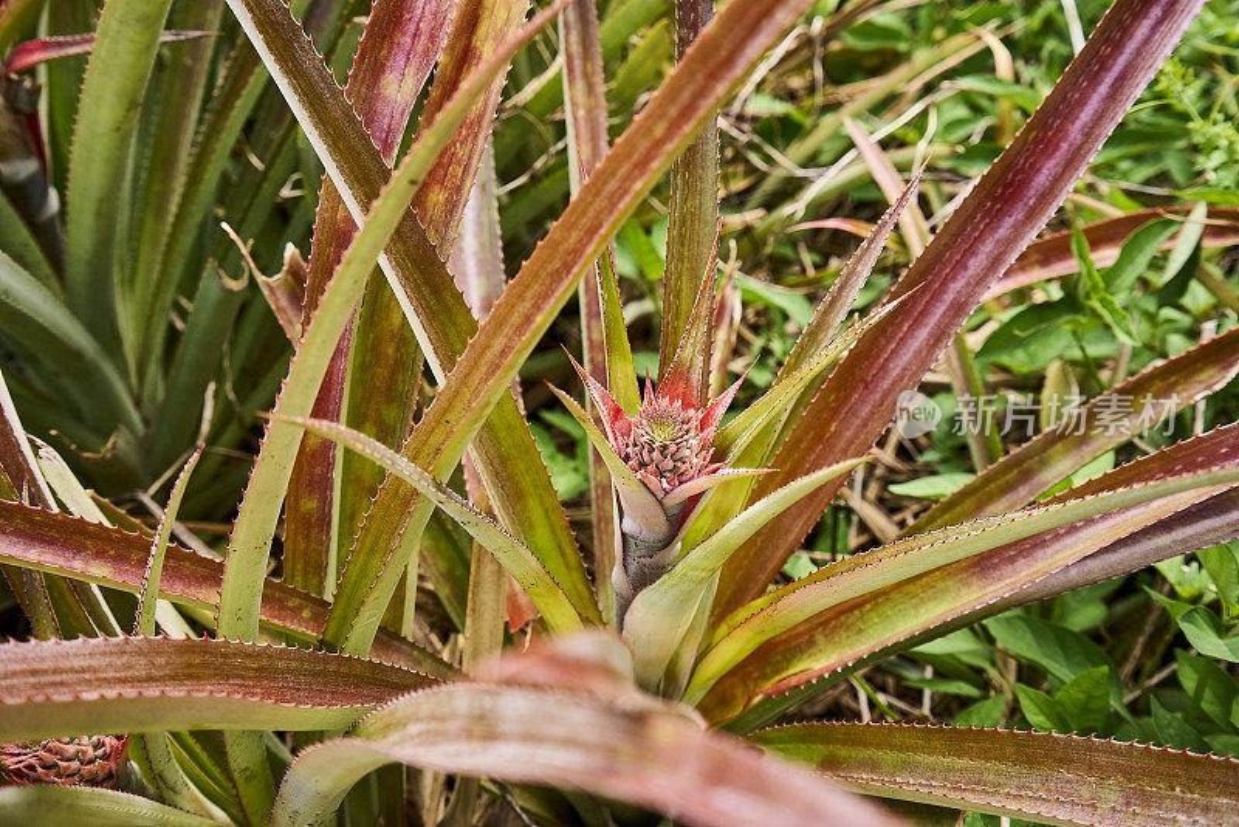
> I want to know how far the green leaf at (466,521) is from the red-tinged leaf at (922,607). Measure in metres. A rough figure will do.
0.29 m
